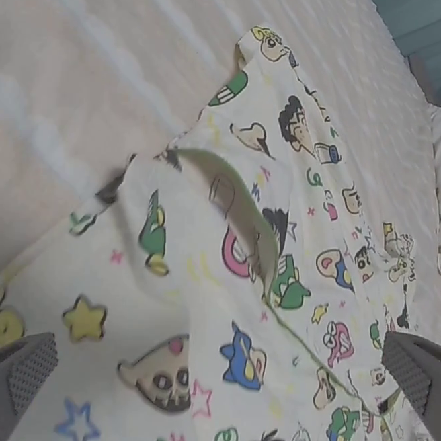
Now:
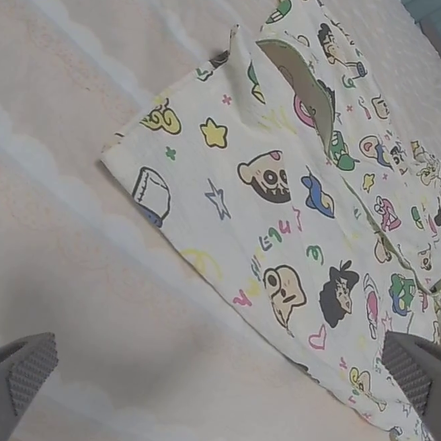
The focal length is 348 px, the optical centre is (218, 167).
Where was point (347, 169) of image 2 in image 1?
[292, 306]
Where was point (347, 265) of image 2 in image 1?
[271, 435]
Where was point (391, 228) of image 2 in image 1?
[341, 359]
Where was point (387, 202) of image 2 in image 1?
[341, 326]
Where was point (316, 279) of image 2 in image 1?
out of view
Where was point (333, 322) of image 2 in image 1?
out of view
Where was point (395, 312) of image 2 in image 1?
out of view
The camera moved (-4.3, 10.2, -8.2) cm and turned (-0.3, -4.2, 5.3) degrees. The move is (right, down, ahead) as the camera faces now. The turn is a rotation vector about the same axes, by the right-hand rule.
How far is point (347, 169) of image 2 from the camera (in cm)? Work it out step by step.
Match in image 1: (292, 306)
Lens distortion: too large to triangulate
Estimated depth ≈ 34.2 cm
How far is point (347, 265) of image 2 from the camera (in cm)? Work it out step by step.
Match in image 1: (271, 435)
Lens distortion: too large to triangulate
Estimated depth ≈ 29.4 cm
